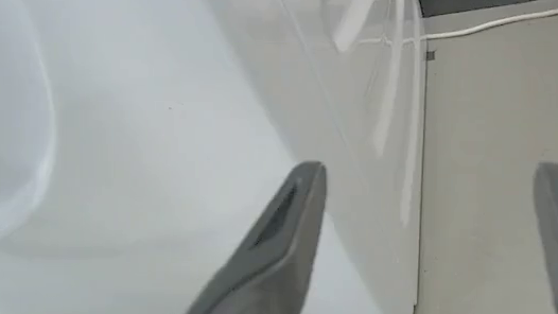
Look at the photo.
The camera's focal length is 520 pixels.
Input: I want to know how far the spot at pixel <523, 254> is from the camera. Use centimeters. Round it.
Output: around 48 cm
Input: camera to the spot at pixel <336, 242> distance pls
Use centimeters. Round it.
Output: around 31 cm
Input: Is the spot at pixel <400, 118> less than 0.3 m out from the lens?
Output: no
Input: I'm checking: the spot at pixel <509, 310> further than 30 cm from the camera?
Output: yes
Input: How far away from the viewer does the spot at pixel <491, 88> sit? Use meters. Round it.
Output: around 0.63 m
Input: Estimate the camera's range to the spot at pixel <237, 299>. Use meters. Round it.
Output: around 0.08 m
